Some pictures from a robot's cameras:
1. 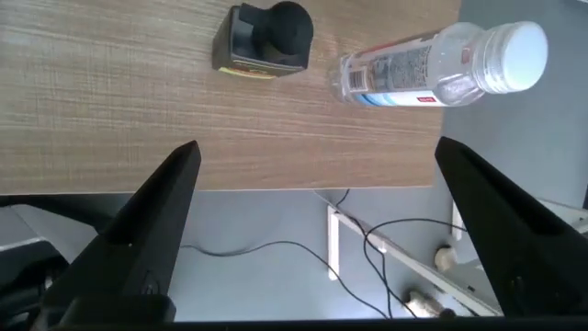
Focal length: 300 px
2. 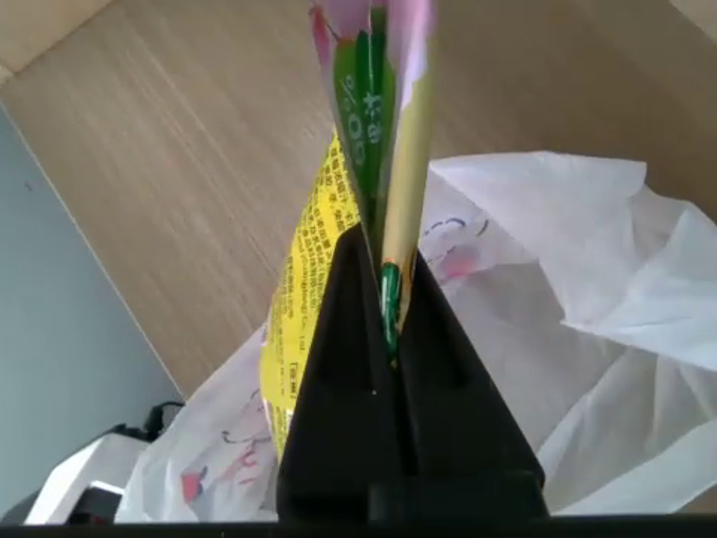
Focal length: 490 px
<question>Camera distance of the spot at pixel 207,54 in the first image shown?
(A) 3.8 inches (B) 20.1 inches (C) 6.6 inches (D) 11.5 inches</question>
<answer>D</answer>
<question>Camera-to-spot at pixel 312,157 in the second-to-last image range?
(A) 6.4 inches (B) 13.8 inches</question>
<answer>B</answer>
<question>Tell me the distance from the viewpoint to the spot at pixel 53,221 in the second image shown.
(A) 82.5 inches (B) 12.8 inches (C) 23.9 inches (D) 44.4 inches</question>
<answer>D</answer>
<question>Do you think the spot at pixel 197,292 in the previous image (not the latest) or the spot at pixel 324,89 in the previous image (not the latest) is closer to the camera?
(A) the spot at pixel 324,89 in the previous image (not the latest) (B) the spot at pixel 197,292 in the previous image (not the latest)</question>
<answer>A</answer>
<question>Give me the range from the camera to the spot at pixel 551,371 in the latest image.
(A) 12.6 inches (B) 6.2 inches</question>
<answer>A</answer>
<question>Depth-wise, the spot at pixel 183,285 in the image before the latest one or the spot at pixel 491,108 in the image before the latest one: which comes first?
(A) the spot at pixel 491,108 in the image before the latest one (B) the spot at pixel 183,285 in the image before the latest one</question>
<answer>B</answer>
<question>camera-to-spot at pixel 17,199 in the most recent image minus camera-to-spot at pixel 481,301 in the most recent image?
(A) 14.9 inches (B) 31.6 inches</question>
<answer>B</answer>
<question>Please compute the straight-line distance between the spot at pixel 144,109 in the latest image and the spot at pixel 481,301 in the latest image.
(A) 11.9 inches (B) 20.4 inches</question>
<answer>A</answer>
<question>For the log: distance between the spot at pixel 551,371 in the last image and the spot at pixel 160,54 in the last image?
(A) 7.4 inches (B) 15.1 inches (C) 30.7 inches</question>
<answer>B</answer>
